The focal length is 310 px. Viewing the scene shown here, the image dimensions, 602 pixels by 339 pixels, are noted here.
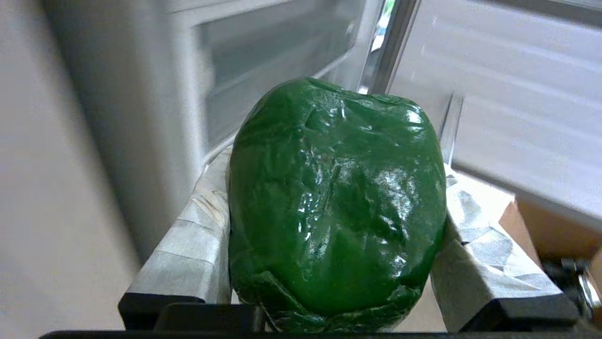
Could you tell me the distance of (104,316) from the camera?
30.8 centimetres

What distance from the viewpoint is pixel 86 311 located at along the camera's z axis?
11.22 inches

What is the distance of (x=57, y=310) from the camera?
0.258 meters

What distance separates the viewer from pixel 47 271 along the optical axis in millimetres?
240

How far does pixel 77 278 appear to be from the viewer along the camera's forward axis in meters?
0.265

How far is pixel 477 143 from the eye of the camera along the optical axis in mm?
619
